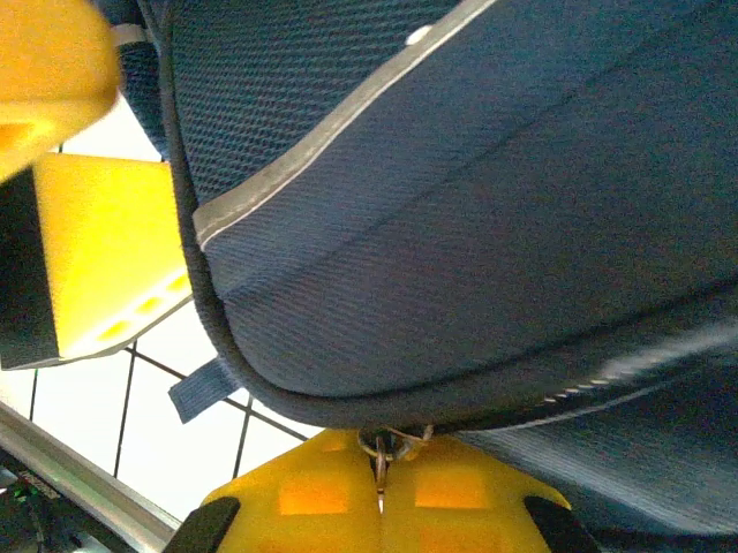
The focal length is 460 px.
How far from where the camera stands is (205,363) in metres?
0.282

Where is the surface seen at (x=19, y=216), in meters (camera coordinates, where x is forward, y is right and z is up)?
(0.120, -0.093, 0.017)

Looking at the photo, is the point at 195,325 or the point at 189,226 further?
the point at 195,325

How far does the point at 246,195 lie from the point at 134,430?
0.962ft

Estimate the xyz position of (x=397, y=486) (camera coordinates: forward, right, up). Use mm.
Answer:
(65, 4, -30)

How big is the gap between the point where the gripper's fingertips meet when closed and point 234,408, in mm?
207

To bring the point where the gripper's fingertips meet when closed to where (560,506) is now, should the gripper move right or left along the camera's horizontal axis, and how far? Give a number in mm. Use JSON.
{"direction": "right", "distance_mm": 24}

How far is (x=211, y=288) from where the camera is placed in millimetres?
94

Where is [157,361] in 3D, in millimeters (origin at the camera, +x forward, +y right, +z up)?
(301, -140, -53)

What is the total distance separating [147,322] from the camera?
5.17 inches

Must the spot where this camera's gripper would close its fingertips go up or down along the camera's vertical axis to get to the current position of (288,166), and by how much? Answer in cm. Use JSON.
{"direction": "up", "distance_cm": 5.6}

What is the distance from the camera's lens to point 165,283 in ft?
0.385

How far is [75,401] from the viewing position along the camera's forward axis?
340mm

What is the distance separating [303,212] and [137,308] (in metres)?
0.064

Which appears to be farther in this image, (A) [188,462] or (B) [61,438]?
(B) [61,438]

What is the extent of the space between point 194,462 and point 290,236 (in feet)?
0.865

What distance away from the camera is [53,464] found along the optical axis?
1.157ft

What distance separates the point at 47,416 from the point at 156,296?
12.73 inches

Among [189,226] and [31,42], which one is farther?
[189,226]

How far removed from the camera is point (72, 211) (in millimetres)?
120

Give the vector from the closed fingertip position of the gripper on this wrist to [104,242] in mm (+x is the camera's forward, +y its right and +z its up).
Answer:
(25, -71, 45)

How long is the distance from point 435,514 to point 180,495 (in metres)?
0.300

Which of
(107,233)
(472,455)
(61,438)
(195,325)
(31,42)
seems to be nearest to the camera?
(31,42)

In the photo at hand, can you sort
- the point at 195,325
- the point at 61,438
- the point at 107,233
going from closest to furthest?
the point at 107,233 → the point at 195,325 → the point at 61,438

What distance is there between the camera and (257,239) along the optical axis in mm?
88

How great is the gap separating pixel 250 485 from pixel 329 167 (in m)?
0.053

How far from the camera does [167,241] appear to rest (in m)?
0.117
